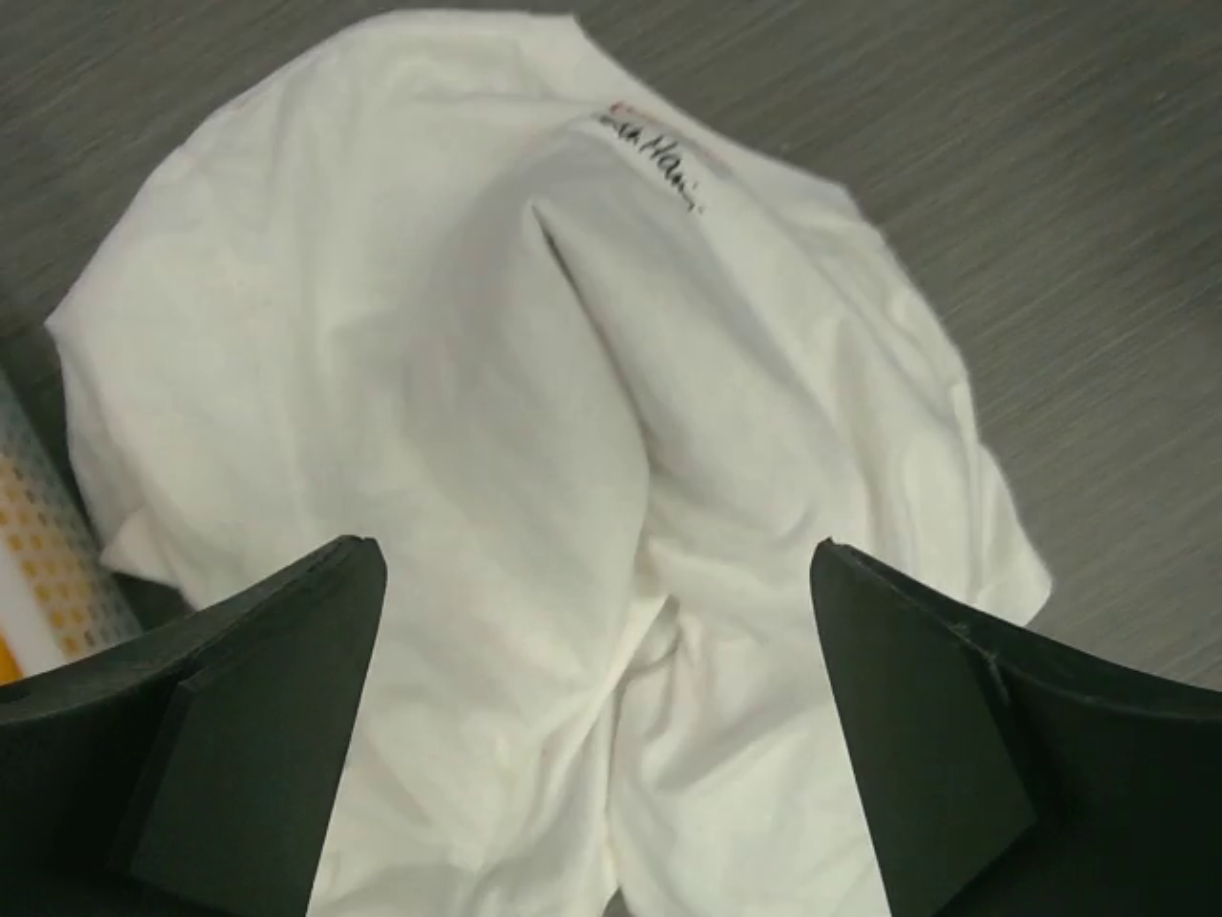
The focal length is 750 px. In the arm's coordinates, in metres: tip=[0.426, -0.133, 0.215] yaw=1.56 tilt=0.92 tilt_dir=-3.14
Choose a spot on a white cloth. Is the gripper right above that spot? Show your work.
White cloth: pixel (634, 390)
Spot straight below the gripper: (604, 525)
Error right in the image ~ 0.010 m
Error up in the image ~ 0.047 m
Image right, in the arm's axes = (cos(yaw), sin(yaw)) = (cos(1.56), sin(1.56)) = (0.011, 1.000)
Image up, in the arm's axes = (-sin(yaw), cos(yaw)) = (-1.000, 0.011)
Move = error right * image right + error up * image up = 0.010 * (0.011, 1.000) + 0.047 * (-1.000, 0.011) = (-0.047, 0.011) m
Target = tip + move = (0.426, -0.133) + (-0.047, 0.011) = (0.379, -0.122) m
Distance to move = sqrt((-0.047)**2 + 0.011**2) = 0.048 m
Lined up (within 0.02 m)? 0.048 >= 0.02, so no
